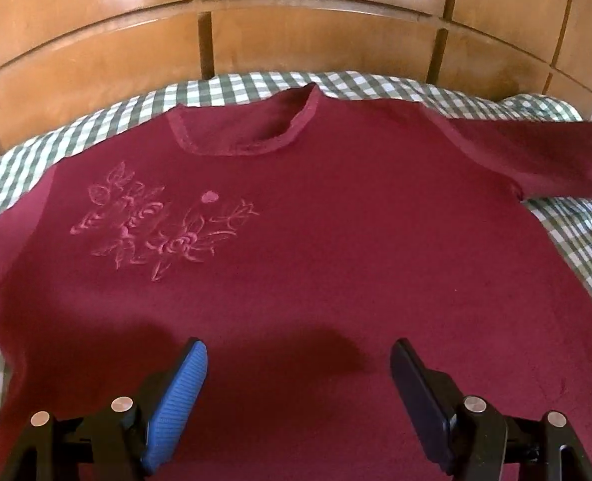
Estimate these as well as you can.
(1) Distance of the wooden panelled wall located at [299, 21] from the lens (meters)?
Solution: Its depth is about 0.366m.
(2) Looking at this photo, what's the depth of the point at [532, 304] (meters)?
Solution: The depth is 0.153m.
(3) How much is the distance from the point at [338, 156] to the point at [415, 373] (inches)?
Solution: Roughly 7.2in in a straight line.
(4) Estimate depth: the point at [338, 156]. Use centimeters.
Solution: The camera is 23.2cm from the point at [338, 156].
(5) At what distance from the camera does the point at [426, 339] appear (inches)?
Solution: Estimated at 5.4in.
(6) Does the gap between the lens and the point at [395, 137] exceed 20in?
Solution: No
